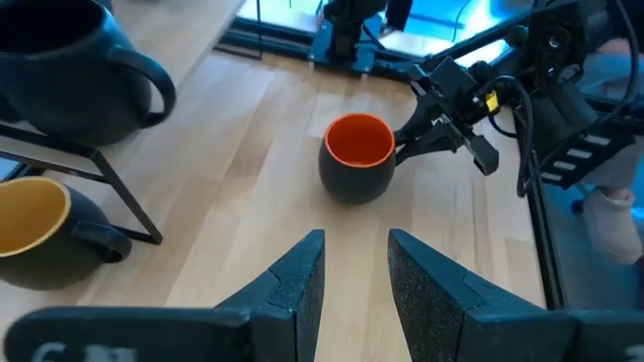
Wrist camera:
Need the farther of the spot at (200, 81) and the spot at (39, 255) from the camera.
The spot at (200, 81)

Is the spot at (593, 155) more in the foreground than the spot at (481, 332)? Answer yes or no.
No

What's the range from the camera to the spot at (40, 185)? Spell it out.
Thirteen inches

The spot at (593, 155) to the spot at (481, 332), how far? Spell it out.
Thirty-three inches

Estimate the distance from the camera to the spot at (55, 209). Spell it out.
Fourteen inches

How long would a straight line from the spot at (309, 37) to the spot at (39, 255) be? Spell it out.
Twenty-three inches

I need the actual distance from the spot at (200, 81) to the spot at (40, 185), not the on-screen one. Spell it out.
Thirteen inches

